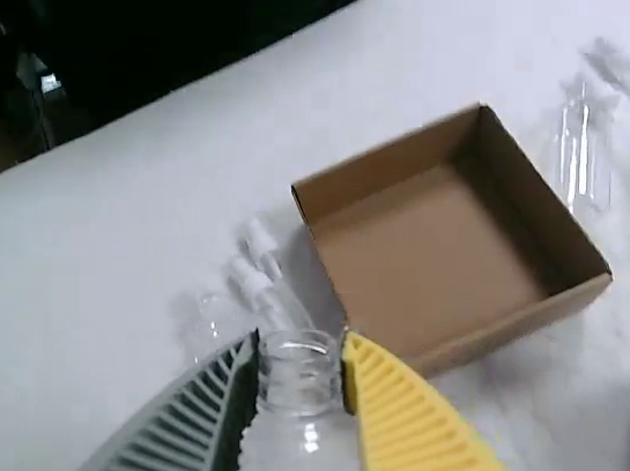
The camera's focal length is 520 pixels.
Prompt: depth from camera for the box at x=450, y=249
Use a full sentence.
Response: The camera sees the box at x=450, y=249 at a depth of 38.2 cm.

Prompt: Determine whether the spot at x=443, y=374 is positioned farther from the camera than the spot at x=410, y=82. Reply YES or NO.
Response: NO

Prompt: how far apart the spot at x=443, y=374 and the box at x=450, y=249
Use a full sentence.
Response: The spot at x=443, y=374 and the box at x=450, y=249 sit about 8.8 cm from each other.

Prompt: Need depth of the spot at x=446, y=248 from the camera. Use a full sentence.
Response: The camera is separated from the spot at x=446, y=248 by 38.2 cm.

Prompt: Nearer to camera: the spot at x=453, y=293, or the spot at x=324, y=43? Use a full sentence.
Response: Of the spot at x=453, y=293 and the spot at x=324, y=43, the shallower in depth is the spot at x=453, y=293.

Prompt: I'd like the distance from the camera to the spot at x=471, y=15. Use a full sentence.
Response: The camera sees the spot at x=471, y=15 at a depth of 46.5 cm.

Prompt: Would you say the spot at x=368, y=301 sits under 90 cm away from the camera? Reply YES or NO.
Response: YES

